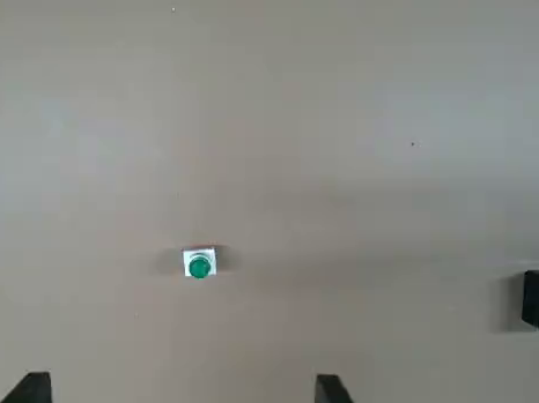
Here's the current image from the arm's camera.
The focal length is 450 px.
What's the forward offset of the green switch located at x=198, y=265 from the fingertips along the tool axis?
A) 0.21 metres B) 0.34 metres
B) 0.34 metres
